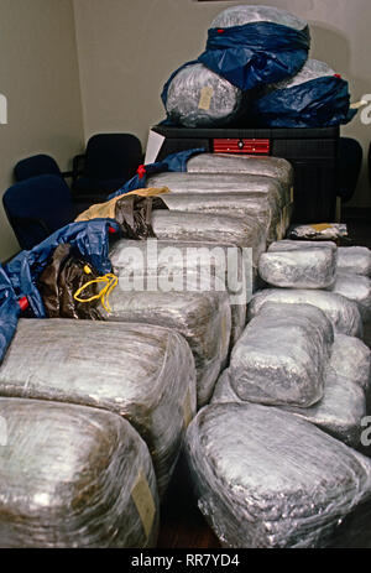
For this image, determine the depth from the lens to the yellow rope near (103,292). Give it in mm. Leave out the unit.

2266

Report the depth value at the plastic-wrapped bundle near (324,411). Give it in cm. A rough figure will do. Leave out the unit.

219

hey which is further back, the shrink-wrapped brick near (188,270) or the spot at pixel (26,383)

shrink-wrapped brick near (188,270)

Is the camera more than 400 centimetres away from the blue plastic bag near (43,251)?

No

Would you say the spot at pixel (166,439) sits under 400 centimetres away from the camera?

Yes

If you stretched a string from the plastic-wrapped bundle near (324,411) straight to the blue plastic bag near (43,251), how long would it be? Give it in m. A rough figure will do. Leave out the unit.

0.95

